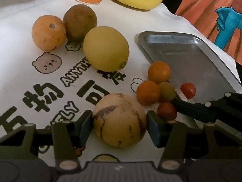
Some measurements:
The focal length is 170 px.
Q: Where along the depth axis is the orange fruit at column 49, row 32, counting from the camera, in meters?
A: Close to 0.198 meters.
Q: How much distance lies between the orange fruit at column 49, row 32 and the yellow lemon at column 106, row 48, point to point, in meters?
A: Just about 0.075 meters.
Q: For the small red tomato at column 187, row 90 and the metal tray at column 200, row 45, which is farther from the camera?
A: The metal tray is further away.
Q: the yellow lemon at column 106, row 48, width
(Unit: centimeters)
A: It measures about 5.8 centimeters.
